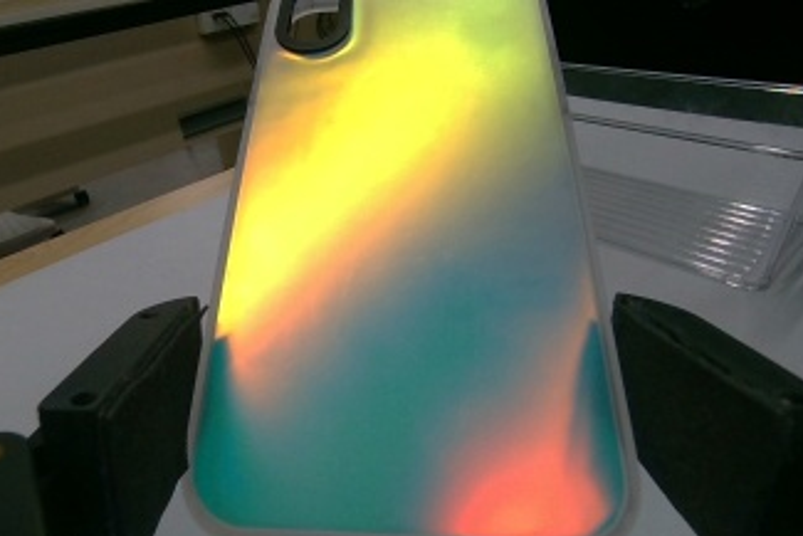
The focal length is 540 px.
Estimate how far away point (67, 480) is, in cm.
6.5
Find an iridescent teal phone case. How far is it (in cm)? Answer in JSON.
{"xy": [408, 421], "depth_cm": 8.6}
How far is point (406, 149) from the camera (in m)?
0.10
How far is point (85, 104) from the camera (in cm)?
127.4
